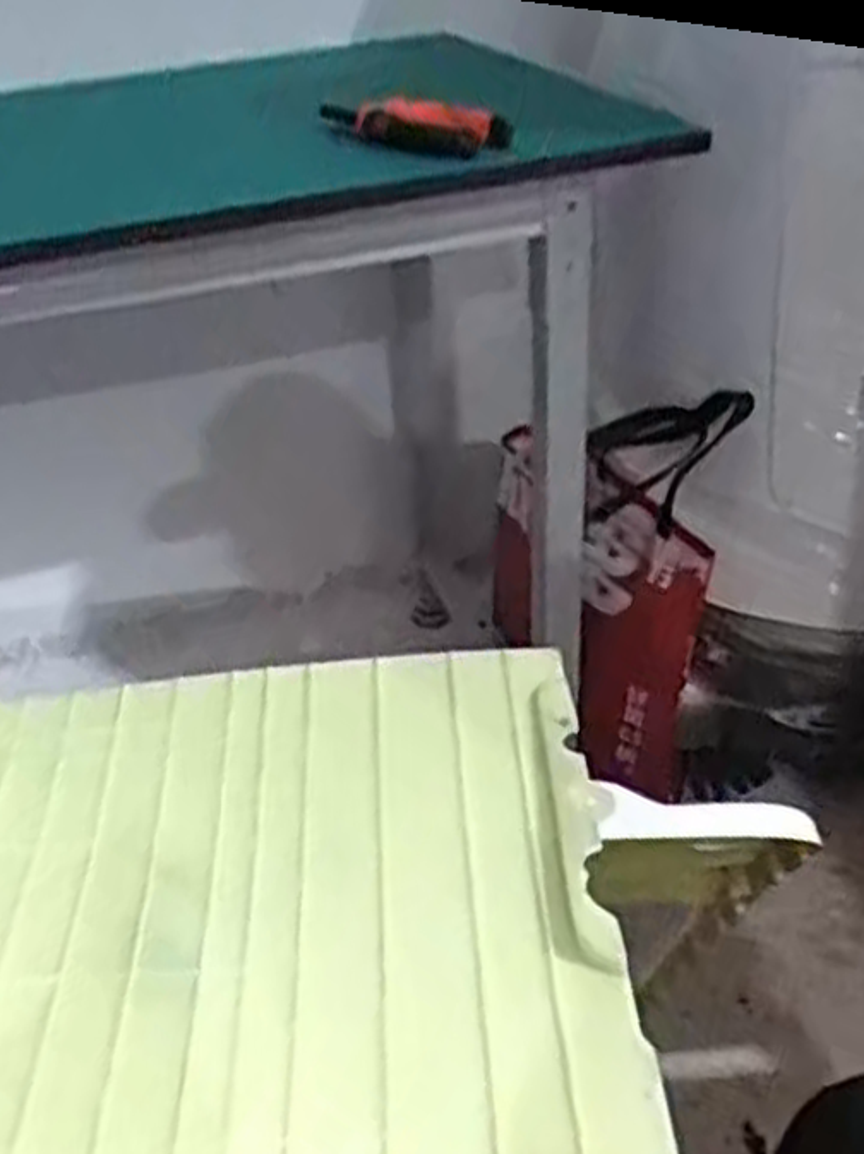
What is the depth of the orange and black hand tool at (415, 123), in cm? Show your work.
Edge pixels: (318, 113), (511, 138)
Real size parallel to the image plane ≈ 15.8 cm
Size in pixels = sqrt((511 - 318)^2 + (138 - 113)^2) = 195 px
Focal length ≈ 1230 px
Distance from the camera = focal length * real size / size in pixels = 1230 * 15.8 / 195 = 99.7 cm
